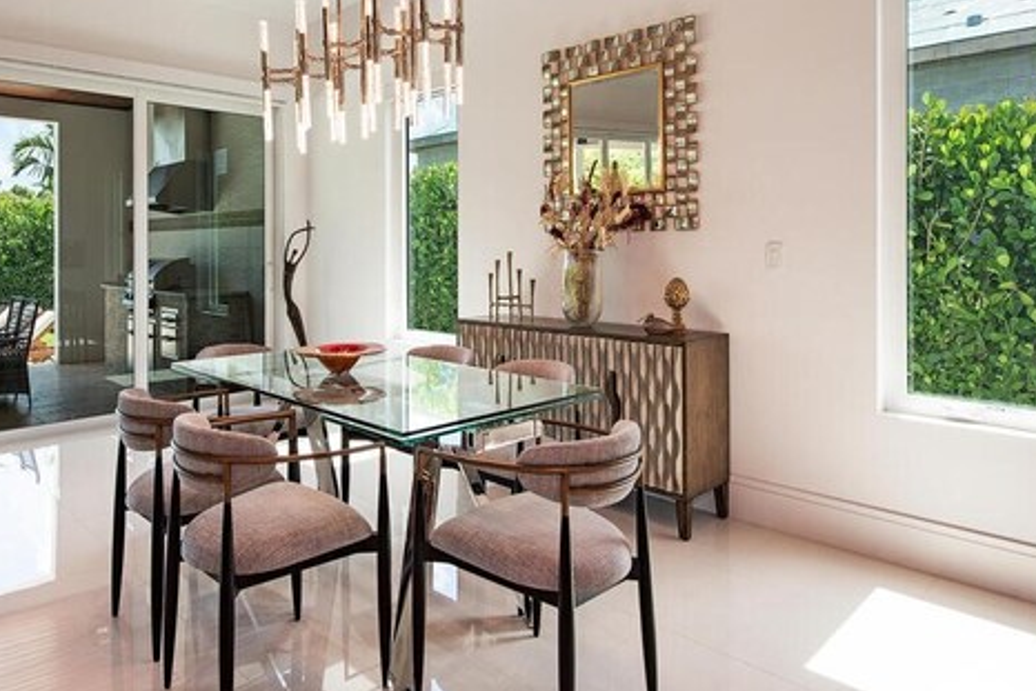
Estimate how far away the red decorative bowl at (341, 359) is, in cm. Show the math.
Endpoints: (297, 352), (385, 352)
Real span ~ 33.2 cm
Apparent span = 385 - 297 = 88 px
Focal length ~ 750 px
Depth = focal length * real span / apparent span = 750 * 33.2 / 88 = 283.0 cm
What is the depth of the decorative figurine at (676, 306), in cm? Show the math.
Endpoints: (676, 277), (676, 329)
Real span ~ 24.6 cm
Apparent span = 329 - 277 = 52 px
Depth = focal length * real span / apparent span = 750 * 24.6 / 52 = 354.8 cm
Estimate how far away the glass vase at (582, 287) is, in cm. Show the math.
Endpoints: (582, 250), (582, 325)
Real span ~ 38.2 cm
Apparent span = 325 - 250 = 75 px
Depth = focal length * real span / apparent span = 750 * 38.2 / 75 = 382.0 cm
